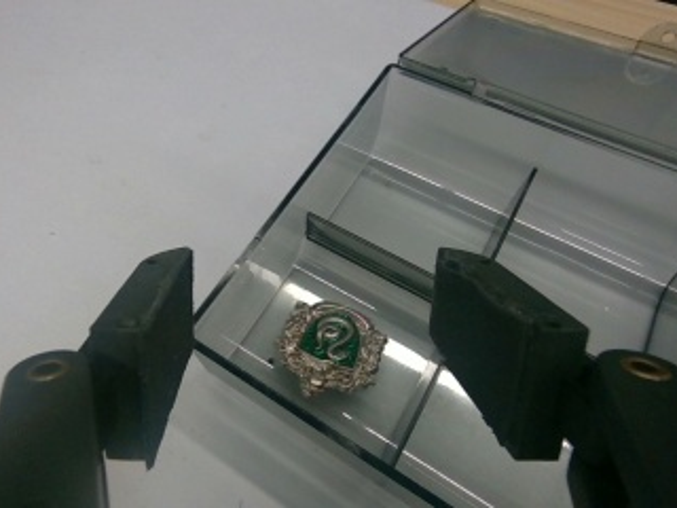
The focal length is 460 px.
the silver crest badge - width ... 0.035 metres.
